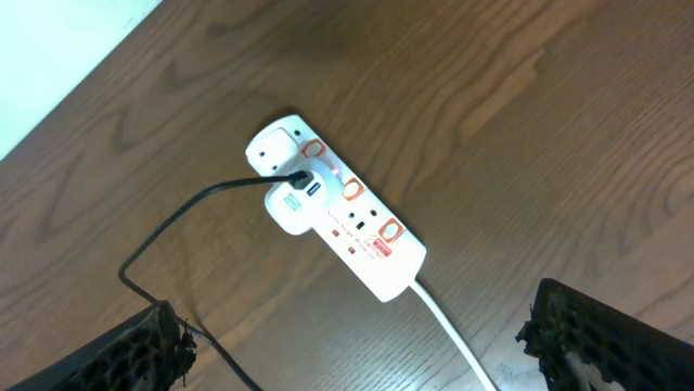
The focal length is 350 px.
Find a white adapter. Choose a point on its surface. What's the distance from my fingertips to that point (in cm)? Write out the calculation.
Where the fingertips would meet: at (343, 323), depth: about 9.5 cm
White adapter: at (329, 202), depth: about 31.5 cm
Ahead = object depth - fingertip depth = 31.5 - 9.5 = 22.0 cm
Right of the fingertips: about -1.3 cm
Down from the fingertips: about -2.7 cm
Straight-line distance = sqrt(ahead^2 + right^2 + down^2) = sqrt(22.0^2 + (-1.3)^2 + (-2.7)^2) = 22.2 cm
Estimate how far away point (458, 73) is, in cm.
36.1
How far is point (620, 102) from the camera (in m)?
0.342
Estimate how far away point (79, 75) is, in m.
0.405
